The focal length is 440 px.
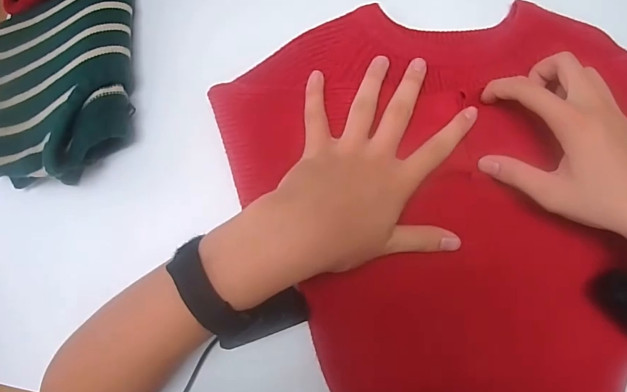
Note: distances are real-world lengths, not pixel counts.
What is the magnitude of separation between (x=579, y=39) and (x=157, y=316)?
1.389 ft

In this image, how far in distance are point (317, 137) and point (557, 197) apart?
0.183 meters

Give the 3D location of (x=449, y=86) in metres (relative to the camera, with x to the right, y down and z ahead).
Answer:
(0.109, -0.093, 0.345)

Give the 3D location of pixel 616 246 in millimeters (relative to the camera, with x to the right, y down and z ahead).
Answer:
(259, 35, 311)

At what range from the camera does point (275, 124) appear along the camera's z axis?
33.8cm

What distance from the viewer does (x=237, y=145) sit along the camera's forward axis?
1.094 feet

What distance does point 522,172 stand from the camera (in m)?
0.301

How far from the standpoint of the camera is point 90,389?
0.959ft

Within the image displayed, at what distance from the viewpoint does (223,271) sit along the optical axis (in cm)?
25.7

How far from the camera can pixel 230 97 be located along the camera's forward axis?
34.6 centimetres

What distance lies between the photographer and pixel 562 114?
0.917ft

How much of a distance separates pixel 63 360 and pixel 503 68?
438 mm

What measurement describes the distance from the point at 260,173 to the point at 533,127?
0.220 m

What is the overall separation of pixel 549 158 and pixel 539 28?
126 mm

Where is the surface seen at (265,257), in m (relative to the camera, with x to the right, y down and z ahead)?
(-0.029, 0.035, 0.257)

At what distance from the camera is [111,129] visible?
0.346 metres

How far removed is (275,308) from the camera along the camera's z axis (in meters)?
0.295
